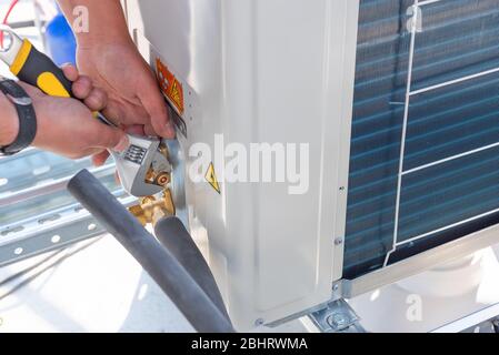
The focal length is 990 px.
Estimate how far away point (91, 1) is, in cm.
118.4
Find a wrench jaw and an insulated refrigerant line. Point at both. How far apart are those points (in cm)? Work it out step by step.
Wrench jaw: at (141, 166), depth ≈ 118.8 cm
Insulated refrigerant line: at (150, 255), depth ≈ 103.9 cm
Offset across the image ≈ 9.8 cm
Depth offset = 118.8 - 103.9 = 14.9 cm
Total distance = sqrt(offset across the image^2 + depth offset^2) = sqrt(9.8^2 + 14.9^2) = 17.8 cm
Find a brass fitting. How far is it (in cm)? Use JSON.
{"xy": [153, 208], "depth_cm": 126.3}
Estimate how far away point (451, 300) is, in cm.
161.5
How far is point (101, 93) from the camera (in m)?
1.196
